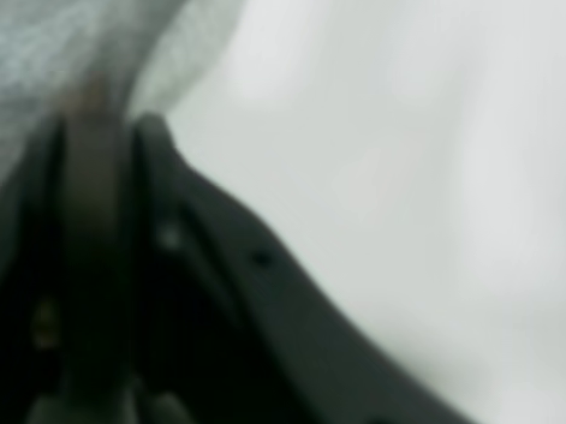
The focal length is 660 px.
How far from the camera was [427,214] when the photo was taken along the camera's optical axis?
133 mm

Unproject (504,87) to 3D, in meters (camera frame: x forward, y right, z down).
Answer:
(0.135, 0.039, -0.023)

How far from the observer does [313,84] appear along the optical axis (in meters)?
0.132

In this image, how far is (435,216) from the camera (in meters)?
0.133

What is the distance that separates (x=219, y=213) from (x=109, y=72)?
0.126ft

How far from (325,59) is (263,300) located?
6.9 cm

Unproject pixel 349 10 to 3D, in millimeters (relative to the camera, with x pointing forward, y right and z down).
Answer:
(134, 12, -39)

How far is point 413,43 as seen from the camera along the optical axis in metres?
0.134

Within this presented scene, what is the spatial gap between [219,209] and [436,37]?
2.54 inches

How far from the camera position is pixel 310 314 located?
77mm

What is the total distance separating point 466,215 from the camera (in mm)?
133

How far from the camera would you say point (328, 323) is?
76mm

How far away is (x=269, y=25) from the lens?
0.131 m

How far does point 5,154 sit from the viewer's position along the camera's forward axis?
0.109 m

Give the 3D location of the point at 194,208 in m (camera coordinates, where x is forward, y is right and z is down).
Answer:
(0.092, -0.013, 0.000)
